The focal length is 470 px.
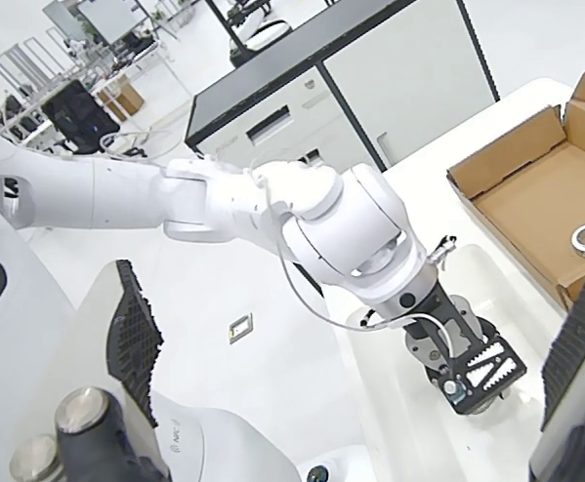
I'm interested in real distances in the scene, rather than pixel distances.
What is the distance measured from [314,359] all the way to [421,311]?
1.378 meters

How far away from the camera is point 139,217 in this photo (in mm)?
572

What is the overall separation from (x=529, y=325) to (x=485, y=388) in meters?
0.226

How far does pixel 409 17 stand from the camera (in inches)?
41.09

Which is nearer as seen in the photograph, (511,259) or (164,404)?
(164,404)

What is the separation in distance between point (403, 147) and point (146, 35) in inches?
181.15

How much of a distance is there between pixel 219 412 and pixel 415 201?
490 mm

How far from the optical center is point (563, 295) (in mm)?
485

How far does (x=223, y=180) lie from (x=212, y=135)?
618mm

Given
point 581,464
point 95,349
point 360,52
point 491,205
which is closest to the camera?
point 581,464

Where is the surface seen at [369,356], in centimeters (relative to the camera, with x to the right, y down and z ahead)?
(10.3, 16.5, 66.5)

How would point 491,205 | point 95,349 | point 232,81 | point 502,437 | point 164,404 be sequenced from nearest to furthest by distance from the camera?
point 95,349 → point 502,437 → point 164,404 → point 491,205 → point 232,81

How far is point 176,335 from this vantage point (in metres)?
2.516

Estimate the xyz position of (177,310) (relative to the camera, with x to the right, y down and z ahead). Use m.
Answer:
(-0.619, 0.373, 2.672)

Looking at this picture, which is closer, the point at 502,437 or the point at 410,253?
the point at 410,253

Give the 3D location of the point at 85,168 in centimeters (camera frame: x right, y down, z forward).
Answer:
(-22.2, -7.8, 55.1)

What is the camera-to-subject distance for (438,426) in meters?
0.527

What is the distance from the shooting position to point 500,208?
2.305 ft

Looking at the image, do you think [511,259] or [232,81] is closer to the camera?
[511,259]

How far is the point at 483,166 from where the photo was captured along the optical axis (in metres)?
0.735

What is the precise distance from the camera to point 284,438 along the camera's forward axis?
1.587m

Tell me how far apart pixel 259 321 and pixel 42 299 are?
1.704 meters

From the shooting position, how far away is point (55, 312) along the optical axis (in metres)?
0.463
